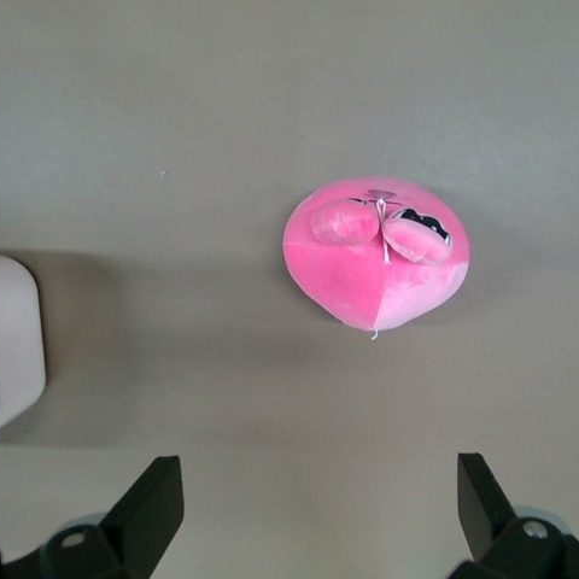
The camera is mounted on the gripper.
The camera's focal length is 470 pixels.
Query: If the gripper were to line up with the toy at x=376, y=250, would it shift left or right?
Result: right
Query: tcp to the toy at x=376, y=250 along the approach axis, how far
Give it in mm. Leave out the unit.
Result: 231
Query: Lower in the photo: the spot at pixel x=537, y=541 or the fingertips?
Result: the spot at pixel x=537, y=541
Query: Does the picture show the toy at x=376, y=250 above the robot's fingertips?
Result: yes
